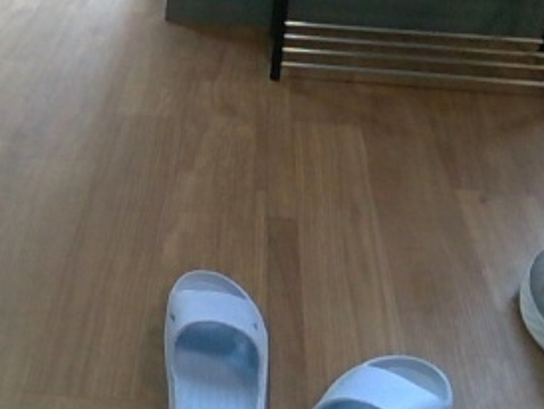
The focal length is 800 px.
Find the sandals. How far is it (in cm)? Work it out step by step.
Position in the image: (213, 372)
Endpoints: (167, 378), (267, 378)
Size in the image = 267 - 167 = 100 px
Physical size ~ 8.7 cm
Distance = focal length * physical size / size in the image = 800 * 8.7 / 100 = 69.6 cm
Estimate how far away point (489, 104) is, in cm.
117.3
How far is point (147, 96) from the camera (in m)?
1.209
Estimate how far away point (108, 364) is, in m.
0.761
